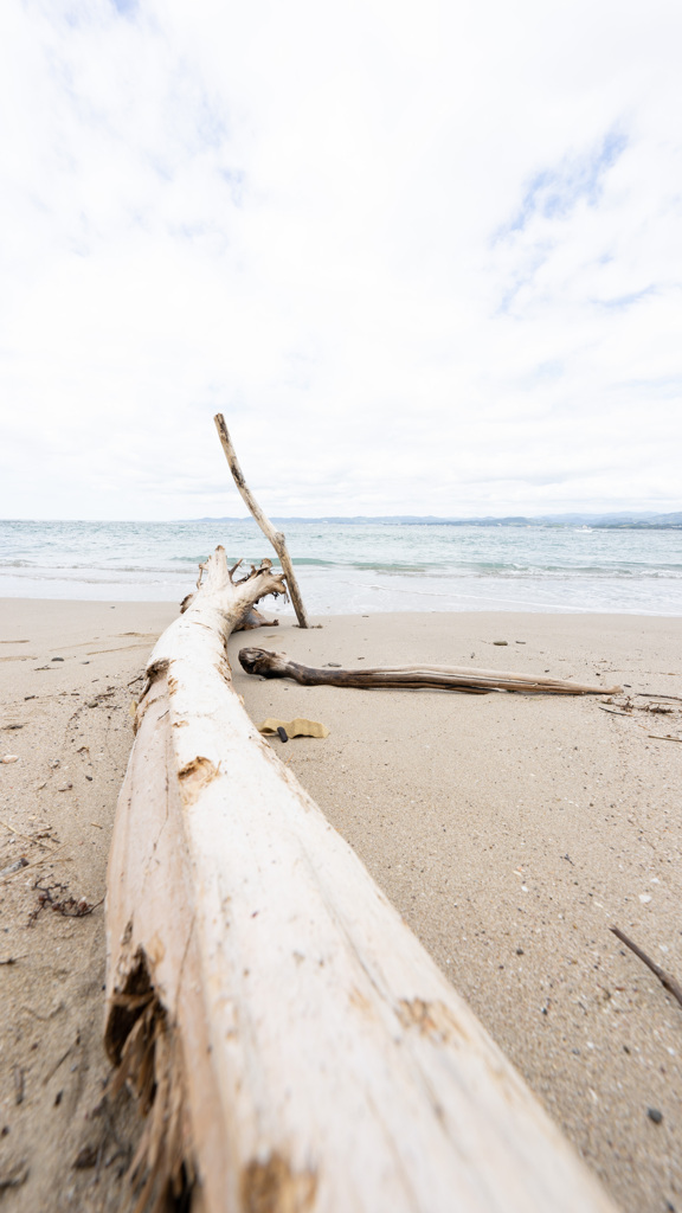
Estimate the true distance between the beach debris located at x=406, y=676 and the upright driftwood branch located at x=262, y=519. Tell me briefly.
It's about 1769 mm.

Depth of the beach debris located at x=406, y=676 from the viewer? Tell me briefly.
About 2373 mm.

What's the distance from my viewpoint to the upright driftwood branch located at x=262, y=519? Tell me briefly.
Around 3724 mm.

Estimate the real-world distance between pixel x=532, y=1031 and pixel x=4, y=967. Tell me briefly.
I'd say 1055 mm.

What depth does the camera see pixel x=20, y=964 at? Tell me briefly.
About 1188 mm from the camera.

Pixel x=4, y=967 is how far from the camera? Tell me briefly.
It's about 1184 mm away.

